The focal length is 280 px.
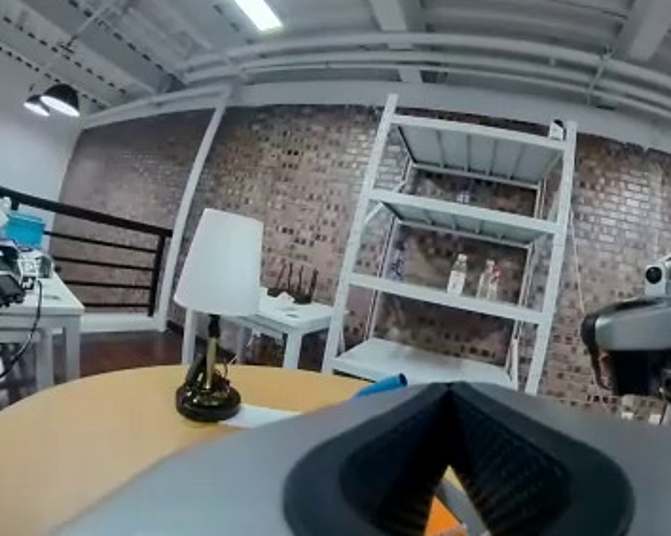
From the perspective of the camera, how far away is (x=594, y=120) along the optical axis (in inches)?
50.79

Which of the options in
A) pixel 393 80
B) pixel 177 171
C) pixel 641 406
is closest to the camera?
pixel 641 406

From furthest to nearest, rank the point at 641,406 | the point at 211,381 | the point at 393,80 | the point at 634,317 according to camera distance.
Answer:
the point at 393,80 > the point at 641,406 > the point at 211,381 > the point at 634,317

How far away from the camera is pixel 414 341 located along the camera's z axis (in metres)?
1.755

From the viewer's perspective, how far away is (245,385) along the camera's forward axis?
2.291 ft

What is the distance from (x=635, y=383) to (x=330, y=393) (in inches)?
26.74

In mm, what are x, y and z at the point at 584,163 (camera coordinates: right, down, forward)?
(1574, -690, 1305)

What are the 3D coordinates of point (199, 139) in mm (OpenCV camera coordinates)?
(-1442, -1253, 2840)

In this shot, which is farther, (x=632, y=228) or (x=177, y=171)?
(x=177, y=171)

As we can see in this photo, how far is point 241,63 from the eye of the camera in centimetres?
226.5

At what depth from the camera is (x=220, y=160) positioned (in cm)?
264.6

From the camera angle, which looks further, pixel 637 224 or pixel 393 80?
pixel 393 80

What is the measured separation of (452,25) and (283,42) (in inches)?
49.28

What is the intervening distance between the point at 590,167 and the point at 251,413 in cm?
214.5

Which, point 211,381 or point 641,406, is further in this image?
point 641,406

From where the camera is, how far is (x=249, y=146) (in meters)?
2.506

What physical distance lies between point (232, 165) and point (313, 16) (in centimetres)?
141.8

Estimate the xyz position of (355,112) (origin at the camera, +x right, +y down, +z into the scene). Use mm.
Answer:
(97, -1200, 2074)

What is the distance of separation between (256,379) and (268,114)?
7.889ft

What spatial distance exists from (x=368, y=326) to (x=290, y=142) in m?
1.578

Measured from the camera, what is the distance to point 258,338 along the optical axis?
7.444ft

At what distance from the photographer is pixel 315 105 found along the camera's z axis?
88.55 inches

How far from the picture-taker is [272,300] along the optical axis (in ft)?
5.463
